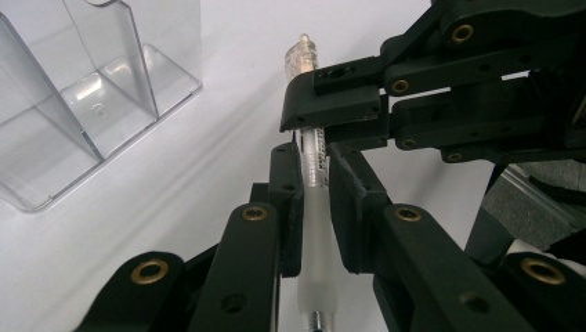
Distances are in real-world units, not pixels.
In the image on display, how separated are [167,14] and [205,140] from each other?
0.077 meters

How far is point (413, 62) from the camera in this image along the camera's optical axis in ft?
0.327

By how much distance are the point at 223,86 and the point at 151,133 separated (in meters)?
0.061

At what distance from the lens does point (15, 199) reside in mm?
143

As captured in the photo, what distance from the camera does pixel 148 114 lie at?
0.596 feet

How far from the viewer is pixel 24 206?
0.491 feet

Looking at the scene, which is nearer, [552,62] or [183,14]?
[552,62]

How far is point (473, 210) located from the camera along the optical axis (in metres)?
0.222

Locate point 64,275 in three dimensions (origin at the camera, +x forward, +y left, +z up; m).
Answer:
(0.144, 0.111, -0.053)

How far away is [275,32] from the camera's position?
0.258 meters

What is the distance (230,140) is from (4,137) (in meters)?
0.110

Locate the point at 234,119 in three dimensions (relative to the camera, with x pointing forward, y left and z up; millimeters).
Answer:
(208, 41, 32)

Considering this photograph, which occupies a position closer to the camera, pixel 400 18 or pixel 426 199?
pixel 426 199

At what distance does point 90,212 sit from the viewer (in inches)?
6.28

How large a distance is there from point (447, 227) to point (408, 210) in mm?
160

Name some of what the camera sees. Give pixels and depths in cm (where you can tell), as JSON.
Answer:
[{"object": "clear holder", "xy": [89, 97]}, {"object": "pen", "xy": [314, 208], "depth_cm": 9.3}]

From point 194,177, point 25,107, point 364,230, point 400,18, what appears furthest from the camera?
point 400,18

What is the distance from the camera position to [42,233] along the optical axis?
150 millimetres
